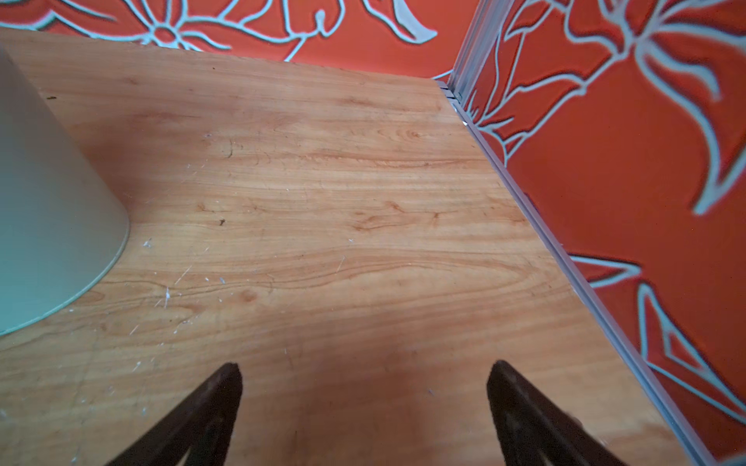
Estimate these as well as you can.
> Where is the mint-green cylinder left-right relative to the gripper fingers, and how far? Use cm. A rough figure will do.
left by 16
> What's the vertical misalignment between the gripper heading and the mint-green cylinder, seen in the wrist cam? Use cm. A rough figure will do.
up by 3
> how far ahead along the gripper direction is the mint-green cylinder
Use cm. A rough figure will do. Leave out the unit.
6
